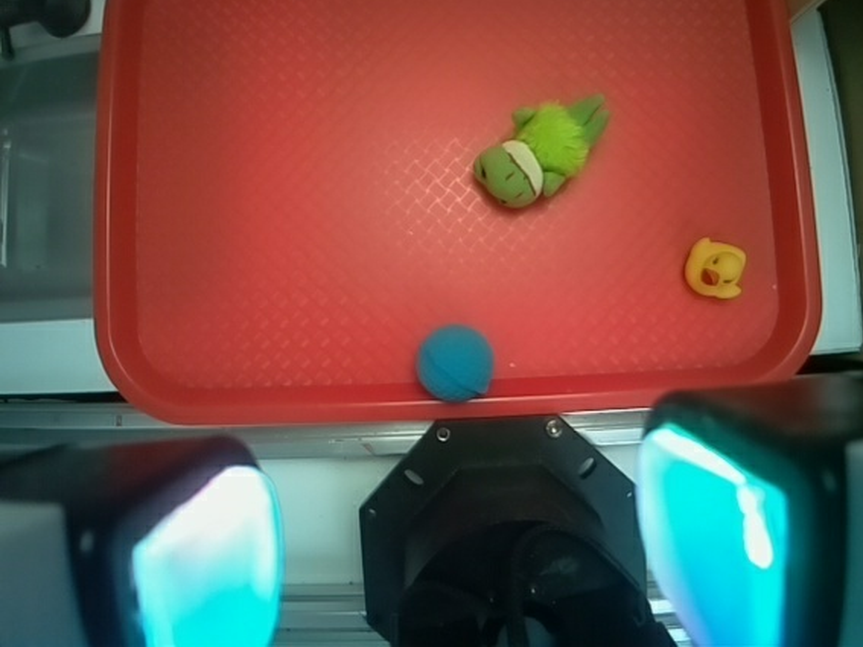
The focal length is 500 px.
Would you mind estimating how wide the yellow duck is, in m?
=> 0.030m
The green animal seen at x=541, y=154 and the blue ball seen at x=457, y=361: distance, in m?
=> 0.118m
